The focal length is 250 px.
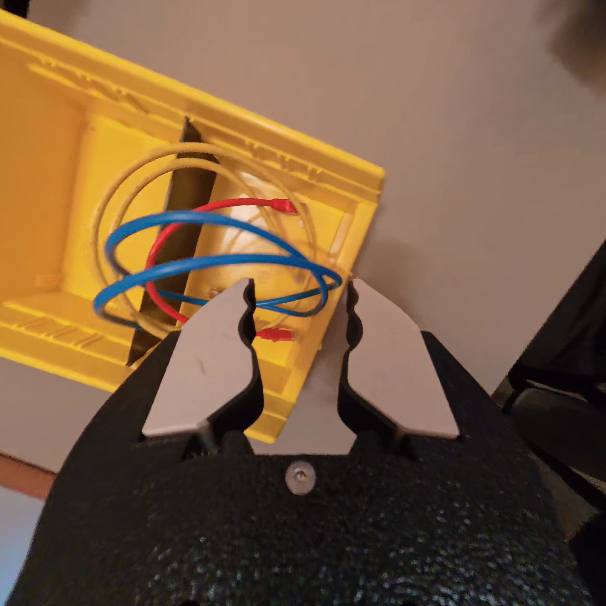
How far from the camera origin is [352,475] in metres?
0.05

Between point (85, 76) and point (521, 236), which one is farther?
point (521, 236)

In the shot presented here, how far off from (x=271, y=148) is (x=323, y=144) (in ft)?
0.14

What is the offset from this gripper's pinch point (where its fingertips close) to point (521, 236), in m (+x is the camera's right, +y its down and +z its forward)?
(0.225, -0.058, 0.119)

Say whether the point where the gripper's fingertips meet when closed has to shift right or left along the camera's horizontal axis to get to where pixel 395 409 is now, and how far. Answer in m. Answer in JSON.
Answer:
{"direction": "right", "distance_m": 0.024}

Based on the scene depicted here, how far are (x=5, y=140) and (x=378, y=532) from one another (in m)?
0.32

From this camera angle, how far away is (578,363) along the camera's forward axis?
35.8cm

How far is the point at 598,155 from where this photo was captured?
244mm

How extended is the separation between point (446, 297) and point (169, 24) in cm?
36.9

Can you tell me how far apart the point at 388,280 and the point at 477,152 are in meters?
0.15

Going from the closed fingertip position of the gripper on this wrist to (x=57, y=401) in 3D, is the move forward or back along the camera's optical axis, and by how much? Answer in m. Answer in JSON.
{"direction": "forward", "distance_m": 0.170}

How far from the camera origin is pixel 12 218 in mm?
213

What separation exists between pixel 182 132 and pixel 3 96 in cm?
13.3

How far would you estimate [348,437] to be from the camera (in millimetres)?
319

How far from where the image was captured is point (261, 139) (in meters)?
0.17

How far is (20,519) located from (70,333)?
30.9 centimetres

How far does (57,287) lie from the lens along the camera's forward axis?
10.72 inches

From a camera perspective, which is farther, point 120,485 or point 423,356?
point 423,356

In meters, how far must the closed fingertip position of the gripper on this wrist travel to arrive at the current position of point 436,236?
0.19

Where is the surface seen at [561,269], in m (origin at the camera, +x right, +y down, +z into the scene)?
(0.273, -0.035, 0.269)

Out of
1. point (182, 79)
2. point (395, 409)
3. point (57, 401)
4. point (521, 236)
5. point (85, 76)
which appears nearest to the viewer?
point (395, 409)

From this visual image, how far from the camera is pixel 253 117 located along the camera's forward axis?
0.15 meters

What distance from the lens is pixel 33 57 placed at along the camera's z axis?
168 mm

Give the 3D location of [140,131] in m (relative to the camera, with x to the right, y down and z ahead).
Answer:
(-0.153, -0.162, 0.240)

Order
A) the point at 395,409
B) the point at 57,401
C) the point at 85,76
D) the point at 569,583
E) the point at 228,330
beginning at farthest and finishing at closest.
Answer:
the point at 57,401, the point at 85,76, the point at 228,330, the point at 395,409, the point at 569,583

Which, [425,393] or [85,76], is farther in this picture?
[85,76]

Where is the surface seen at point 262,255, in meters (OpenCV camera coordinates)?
(-0.022, -0.025, 0.137)
